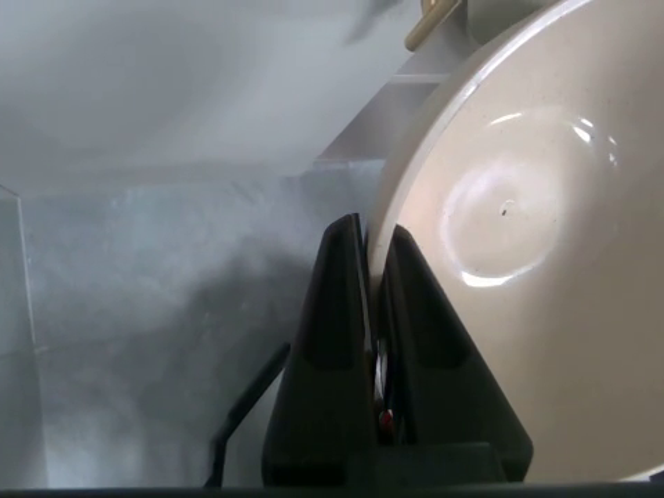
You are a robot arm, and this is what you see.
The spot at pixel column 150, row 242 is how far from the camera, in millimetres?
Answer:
748 mm
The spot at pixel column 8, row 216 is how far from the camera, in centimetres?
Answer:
65.3 cm
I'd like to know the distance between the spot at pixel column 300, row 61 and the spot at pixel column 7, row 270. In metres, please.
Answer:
0.559 m
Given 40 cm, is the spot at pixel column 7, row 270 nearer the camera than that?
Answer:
no
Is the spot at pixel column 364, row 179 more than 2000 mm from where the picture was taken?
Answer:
no
